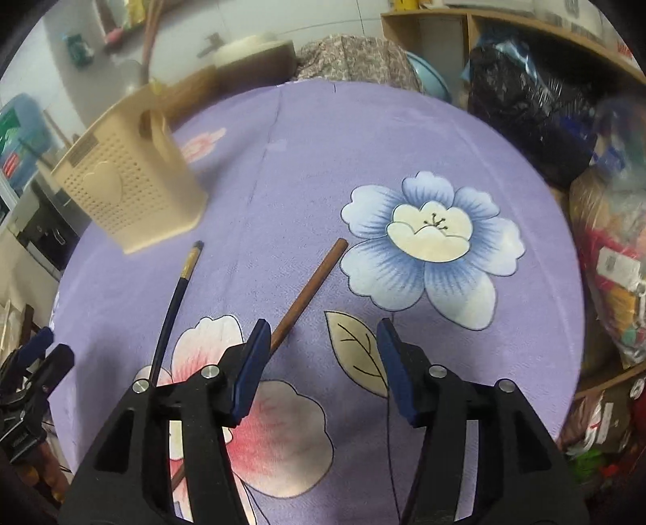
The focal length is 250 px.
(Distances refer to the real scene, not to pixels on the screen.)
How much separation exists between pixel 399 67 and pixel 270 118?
53.5 cm

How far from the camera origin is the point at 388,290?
150mm

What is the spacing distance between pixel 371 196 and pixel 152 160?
0.640ft

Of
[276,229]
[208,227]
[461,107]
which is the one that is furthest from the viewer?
[461,107]

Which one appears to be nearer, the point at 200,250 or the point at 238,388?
the point at 238,388

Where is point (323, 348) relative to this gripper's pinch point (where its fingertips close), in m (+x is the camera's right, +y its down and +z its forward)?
(-0.001, 0.014, 0.008)

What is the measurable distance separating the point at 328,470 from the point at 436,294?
119 mm

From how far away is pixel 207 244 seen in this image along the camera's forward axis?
212 millimetres

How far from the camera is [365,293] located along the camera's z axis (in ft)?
0.498

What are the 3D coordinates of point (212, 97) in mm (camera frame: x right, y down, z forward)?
(-382, -560, 653)

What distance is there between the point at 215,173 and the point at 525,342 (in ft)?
1.187

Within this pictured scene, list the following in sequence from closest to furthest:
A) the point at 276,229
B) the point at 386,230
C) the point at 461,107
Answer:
the point at 386,230 < the point at 276,229 < the point at 461,107

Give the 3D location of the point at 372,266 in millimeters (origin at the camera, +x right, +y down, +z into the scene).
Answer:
(32, 4, 162)

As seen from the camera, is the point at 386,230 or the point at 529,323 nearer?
the point at 529,323

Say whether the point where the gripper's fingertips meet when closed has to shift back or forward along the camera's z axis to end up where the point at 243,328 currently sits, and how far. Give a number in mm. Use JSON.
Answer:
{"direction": "forward", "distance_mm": 26}

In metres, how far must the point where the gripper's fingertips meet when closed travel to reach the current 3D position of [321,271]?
0.046

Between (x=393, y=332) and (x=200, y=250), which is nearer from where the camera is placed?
(x=393, y=332)

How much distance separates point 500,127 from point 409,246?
495 millimetres

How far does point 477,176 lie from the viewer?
0.617 ft

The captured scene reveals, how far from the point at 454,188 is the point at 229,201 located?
21.9cm

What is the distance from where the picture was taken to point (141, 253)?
235 millimetres

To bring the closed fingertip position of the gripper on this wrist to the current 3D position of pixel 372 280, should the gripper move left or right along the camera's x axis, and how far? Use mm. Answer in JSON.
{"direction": "right", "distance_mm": 30}

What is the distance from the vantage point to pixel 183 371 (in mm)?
143

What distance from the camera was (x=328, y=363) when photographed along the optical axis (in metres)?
0.131

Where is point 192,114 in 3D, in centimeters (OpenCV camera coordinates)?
(-44.1, -49.1, 64.6)

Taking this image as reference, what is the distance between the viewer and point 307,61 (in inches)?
23.76

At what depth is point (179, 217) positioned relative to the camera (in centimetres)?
21.9
